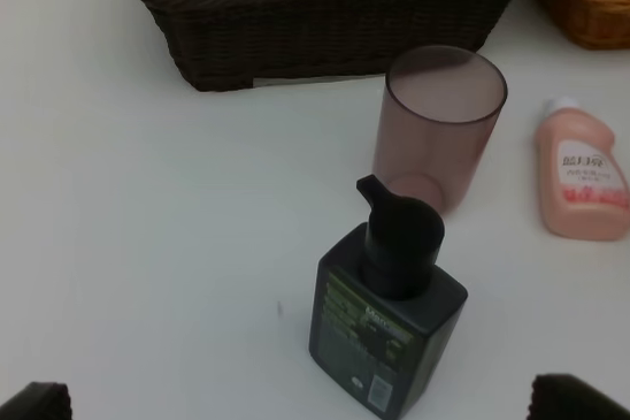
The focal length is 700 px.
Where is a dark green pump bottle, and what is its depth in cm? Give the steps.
Pixel: (386, 305)
Edge pixels: (318, 269), (451, 333)
Apparent size = √((451 - 318)² + (333 - 269)²) = 148 px
True size ≈ 6.9 cm
Distance from the camera = focal length · true size / apparent size = 700 · 6.9 / 148 = 32.6 cm
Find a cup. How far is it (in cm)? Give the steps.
Pixel: (446, 94)
Edge pixels: (383, 101), (485, 145)
Apparent size = √((485 - 383)² + (145 - 101)²) = 111 px
True size ≈ 6.8 cm
Distance from the camera = focal length · true size / apparent size = 700 · 6.8 / 111 = 42.9 cm
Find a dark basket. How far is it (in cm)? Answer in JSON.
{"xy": [241, 17], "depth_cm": 49.6}
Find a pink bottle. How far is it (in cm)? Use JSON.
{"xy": [584, 188], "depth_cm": 46.3}
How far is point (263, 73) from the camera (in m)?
0.557
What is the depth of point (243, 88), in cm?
57.2
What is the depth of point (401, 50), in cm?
55.6
